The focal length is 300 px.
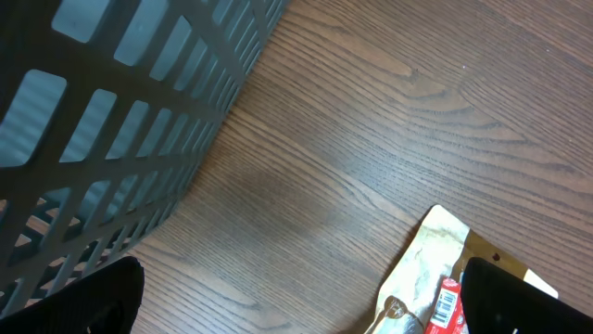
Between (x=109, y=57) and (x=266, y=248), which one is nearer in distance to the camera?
(x=109, y=57)

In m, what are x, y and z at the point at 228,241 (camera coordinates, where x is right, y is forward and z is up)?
(-0.072, 0.312, -0.076)

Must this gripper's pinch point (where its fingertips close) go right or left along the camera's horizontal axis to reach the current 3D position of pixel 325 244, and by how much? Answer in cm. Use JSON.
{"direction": "right", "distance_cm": 3.0}

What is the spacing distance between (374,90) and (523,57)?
149 millimetres

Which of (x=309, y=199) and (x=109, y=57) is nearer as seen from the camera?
(x=109, y=57)

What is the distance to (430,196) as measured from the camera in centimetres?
30.2

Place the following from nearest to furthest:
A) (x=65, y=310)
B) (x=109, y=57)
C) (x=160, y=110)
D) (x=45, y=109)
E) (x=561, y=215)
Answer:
(x=65, y=310) → (x=109, y=57) → (x=160, y=110) → (x=45, y=109) → (x=561, y=215)

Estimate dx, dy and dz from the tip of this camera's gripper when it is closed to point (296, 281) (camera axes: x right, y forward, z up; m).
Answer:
(0.001, 0.216, -0.084)

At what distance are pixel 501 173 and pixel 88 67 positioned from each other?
0.341m

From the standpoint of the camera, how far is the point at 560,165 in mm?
296

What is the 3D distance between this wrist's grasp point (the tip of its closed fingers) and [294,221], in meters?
0.214

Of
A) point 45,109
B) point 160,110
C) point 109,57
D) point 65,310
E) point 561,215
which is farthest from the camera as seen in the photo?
point 561,215

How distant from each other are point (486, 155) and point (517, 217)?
70mm

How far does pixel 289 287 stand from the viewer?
1.022 ft

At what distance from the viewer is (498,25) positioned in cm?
29.4

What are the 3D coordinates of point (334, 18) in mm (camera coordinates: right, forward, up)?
(37, 300, 150)

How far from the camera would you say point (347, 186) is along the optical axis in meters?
0.305

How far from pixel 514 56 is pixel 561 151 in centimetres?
10.5

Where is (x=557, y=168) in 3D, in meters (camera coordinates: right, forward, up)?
(0.259, 0.296, -0.001)

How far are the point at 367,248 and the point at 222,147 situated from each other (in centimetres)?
18.0

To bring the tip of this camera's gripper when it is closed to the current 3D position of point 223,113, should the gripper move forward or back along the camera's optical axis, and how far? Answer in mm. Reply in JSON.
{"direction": "forward", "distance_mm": 180}

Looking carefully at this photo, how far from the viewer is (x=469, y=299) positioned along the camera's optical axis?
0.083 meters

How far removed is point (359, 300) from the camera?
309 mm

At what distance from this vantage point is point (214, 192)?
0.310 m

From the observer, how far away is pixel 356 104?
0.302 m

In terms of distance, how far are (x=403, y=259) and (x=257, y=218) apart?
15.2 centimetres
